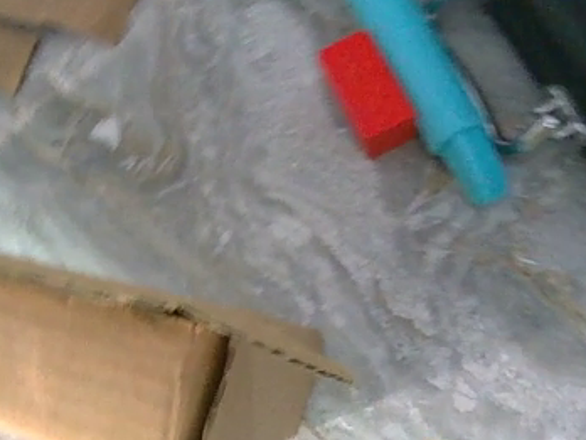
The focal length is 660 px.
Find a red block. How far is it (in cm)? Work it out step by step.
Pixel: (366, 85)
Opposite edges: (343, 40), (396, 147)
Apparent size = √((396 - 343)² + (147 - 40)²) = 119 px
Real size ≈ 6.5 cm
Distance = focal length × real size / apparent size = 660 × 6.5 / 119 = 36.1 cm
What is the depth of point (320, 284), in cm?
35.3
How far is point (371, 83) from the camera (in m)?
0.35
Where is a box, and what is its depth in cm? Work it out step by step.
Pixel: (81, 363)
Opposite edges: (9, 430), (49, 267)
Apparent size = √((49 - 9)² + (430 - 267)²) = 168 px
Real size ≈ 5.0 cm
Distance = focal length × real size / apparent size = 660 × 5.0 / 168 = 19.6 cm
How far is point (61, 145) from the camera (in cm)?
40.9
